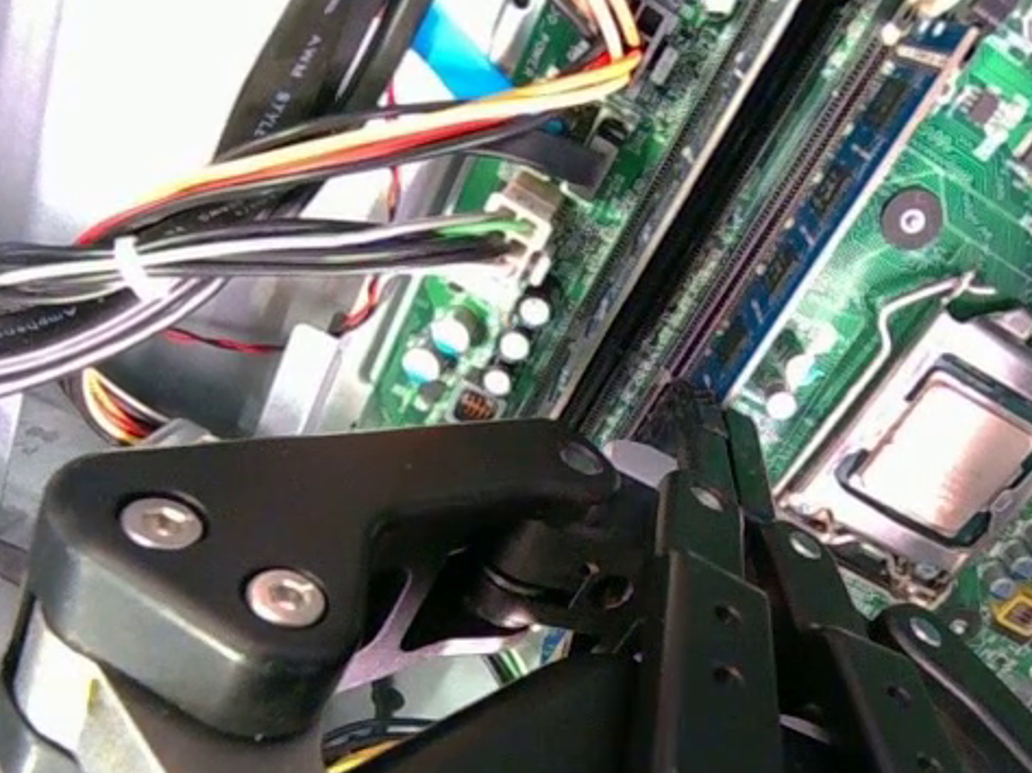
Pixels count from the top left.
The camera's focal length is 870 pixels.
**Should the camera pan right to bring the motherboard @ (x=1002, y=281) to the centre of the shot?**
yes

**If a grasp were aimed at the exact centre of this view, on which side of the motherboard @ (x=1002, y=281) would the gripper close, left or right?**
left

